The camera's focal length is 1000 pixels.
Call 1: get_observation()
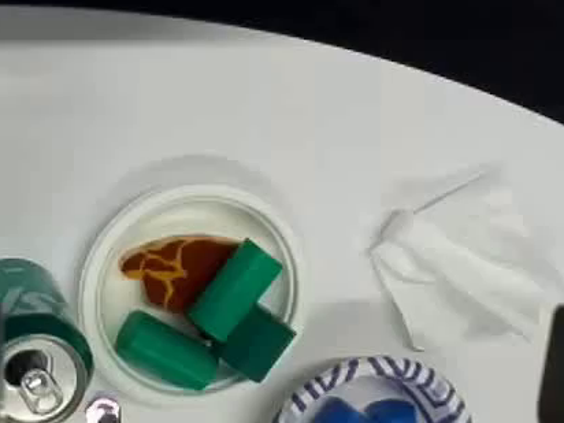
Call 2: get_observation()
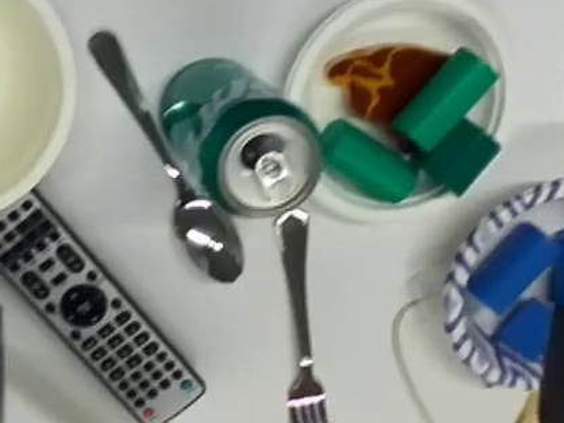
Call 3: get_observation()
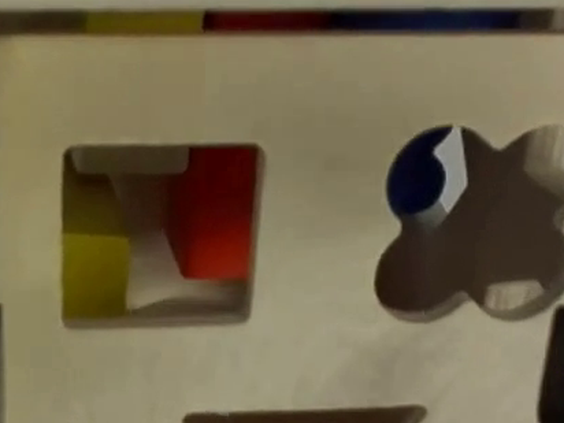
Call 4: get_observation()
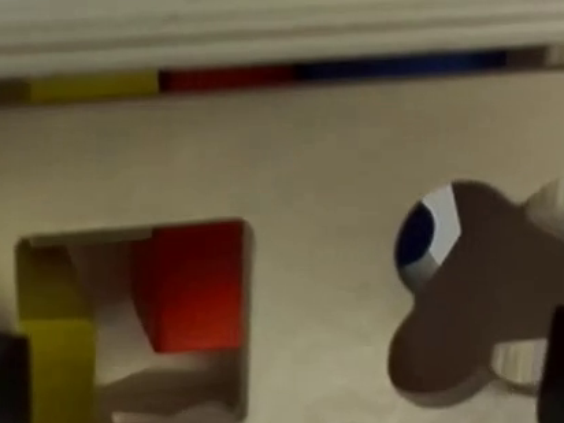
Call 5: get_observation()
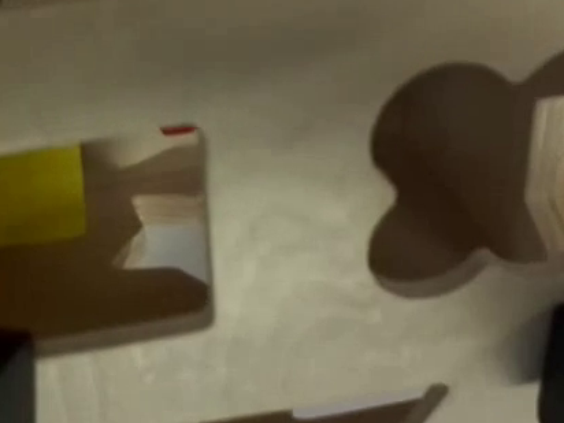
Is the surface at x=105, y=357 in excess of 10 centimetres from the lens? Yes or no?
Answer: yes
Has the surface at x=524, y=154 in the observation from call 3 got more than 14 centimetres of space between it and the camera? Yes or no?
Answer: yes
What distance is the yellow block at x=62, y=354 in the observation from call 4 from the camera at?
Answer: 15.7 centimetres
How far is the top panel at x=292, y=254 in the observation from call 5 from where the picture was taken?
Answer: 14.8 centimetres
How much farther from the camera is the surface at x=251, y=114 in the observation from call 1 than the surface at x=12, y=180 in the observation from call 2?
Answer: 9.3 centimetres
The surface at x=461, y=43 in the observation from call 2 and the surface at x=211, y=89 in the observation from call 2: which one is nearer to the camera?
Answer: the surface at x=211, y=89 in the observation from call 2
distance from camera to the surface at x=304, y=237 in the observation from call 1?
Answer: 68.1 centimetres
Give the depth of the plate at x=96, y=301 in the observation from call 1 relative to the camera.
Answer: 62.6 centimetres
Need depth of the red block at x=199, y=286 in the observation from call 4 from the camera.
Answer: 16.6 centimetres
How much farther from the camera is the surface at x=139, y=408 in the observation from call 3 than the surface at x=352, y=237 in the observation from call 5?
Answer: 4.9 centimetres
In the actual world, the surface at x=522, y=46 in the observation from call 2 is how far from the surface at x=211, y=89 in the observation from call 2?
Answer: 22.4 centimetres
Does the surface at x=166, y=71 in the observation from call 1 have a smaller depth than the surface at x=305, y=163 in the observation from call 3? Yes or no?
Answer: no
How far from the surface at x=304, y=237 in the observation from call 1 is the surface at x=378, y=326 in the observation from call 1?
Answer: 8.7 centimetres
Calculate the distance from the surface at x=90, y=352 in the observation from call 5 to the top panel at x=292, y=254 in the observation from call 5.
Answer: 3.3 centimetres
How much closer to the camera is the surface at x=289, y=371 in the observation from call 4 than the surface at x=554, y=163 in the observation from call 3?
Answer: 5.6 centimetres
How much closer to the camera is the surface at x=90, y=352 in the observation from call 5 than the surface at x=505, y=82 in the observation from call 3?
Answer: 4.6 centimetres
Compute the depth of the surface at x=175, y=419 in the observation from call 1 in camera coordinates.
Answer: 67.3 centimetres
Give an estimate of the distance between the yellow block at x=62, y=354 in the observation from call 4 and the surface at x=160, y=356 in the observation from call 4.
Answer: 2.2 centimetres
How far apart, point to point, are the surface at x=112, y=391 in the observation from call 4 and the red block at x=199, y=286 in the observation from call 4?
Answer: 2.4 centimetres
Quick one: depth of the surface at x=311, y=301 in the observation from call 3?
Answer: 20.1 centimetres
